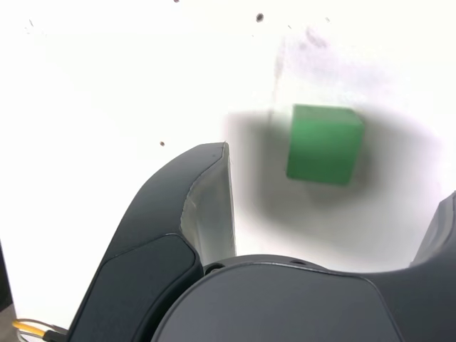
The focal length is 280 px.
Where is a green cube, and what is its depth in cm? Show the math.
Pixel: (326, 133)
Edges: (290, 140), (359, 148)
Apparent size = sqrt((359 - 290)**2 + (148 - 140)**2) = 69 px
Physical size ~ 4.0 cm
Distance = focal length * physical size / apparent size = 280 * 4.0 / 69 = 16.2 cm
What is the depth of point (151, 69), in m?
0.21
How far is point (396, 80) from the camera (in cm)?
17.7
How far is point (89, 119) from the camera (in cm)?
24.6
